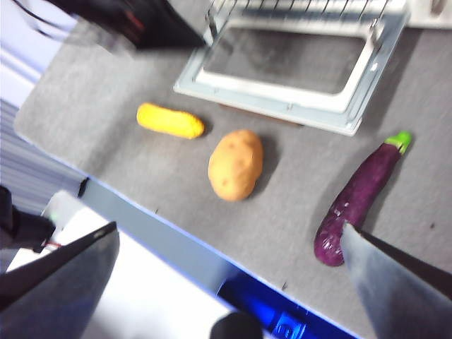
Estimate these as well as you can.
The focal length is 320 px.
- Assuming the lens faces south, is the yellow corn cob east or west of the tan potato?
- East
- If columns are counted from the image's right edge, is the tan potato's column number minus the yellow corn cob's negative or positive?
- Negative
